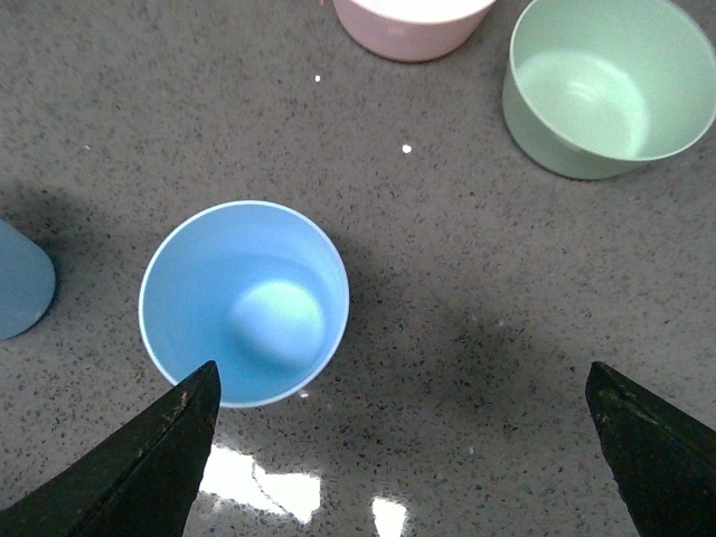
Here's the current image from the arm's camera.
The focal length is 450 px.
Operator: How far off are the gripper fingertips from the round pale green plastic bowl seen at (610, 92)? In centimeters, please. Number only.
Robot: 28.0
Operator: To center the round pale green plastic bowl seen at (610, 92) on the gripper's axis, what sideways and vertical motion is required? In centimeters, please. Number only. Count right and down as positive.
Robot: 15.4, -2.8
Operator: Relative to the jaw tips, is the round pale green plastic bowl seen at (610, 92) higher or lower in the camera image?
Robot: higher
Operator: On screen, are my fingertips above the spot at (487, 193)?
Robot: no
